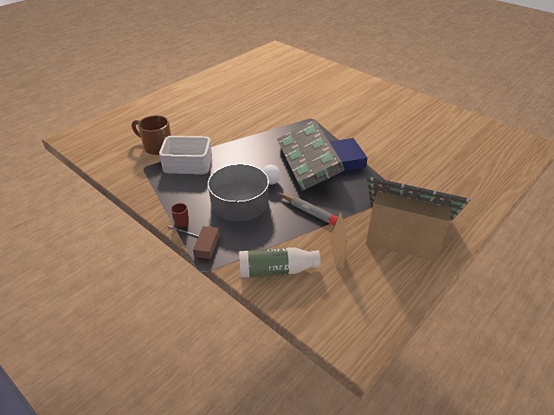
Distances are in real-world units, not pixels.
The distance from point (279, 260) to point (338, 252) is 11.2 cm.
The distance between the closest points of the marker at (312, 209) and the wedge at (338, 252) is 3.2 cm.
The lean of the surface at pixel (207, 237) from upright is 90°.
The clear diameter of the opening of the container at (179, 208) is 2.8 cm.
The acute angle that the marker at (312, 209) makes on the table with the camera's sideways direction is 37°.
